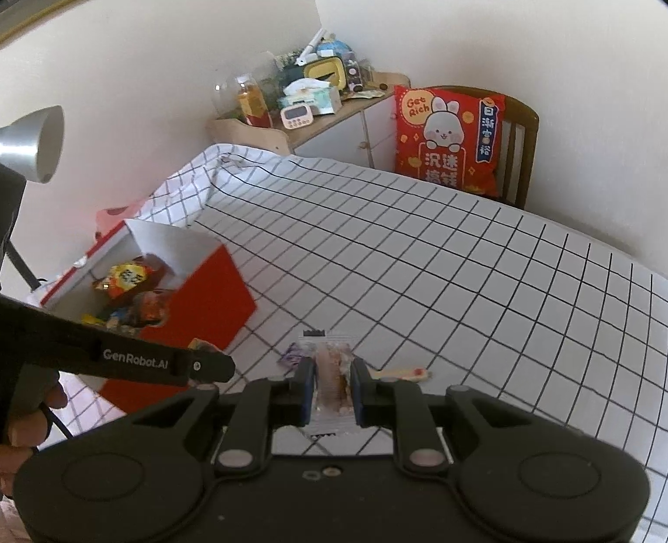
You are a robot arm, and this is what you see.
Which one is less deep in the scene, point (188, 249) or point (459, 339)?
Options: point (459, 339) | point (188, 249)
point (459, 339)
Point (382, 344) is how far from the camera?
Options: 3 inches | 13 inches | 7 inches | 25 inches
13 inches
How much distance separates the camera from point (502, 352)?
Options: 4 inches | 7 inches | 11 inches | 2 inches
11 inches
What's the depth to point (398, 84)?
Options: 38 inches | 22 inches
38 inches
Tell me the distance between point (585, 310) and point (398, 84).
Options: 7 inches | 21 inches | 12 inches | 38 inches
38 inches
